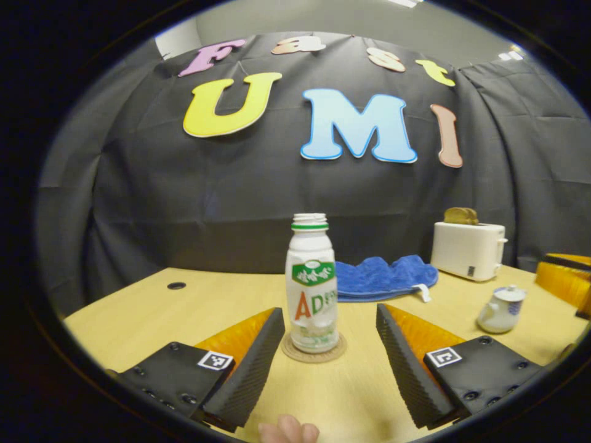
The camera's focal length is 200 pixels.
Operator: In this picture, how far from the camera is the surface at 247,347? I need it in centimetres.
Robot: It's 8.2 centimetres away.
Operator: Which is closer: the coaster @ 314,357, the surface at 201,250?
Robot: It looks like the coaster @ 314,357 is nearer.
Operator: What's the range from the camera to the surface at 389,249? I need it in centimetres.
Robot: 51.0 centimetres, roughly.
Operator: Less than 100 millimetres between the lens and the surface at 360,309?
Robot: No.
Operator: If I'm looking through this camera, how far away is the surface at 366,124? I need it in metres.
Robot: The depth is 0.485 metres.
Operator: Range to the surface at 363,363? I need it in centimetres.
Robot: Roughly 15.7 centimetres.
